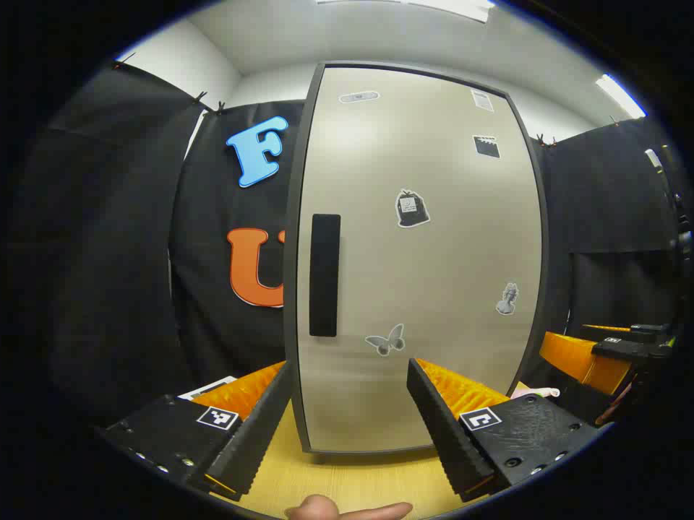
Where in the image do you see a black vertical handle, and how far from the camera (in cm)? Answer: (324, 274), 26 cm
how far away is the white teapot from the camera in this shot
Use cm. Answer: no white teapot in this image
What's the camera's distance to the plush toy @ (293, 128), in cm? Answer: not in the image
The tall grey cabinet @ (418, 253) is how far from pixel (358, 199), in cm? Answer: 10 cm
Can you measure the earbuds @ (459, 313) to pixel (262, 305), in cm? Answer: not visible
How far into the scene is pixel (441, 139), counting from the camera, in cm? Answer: 26 cm
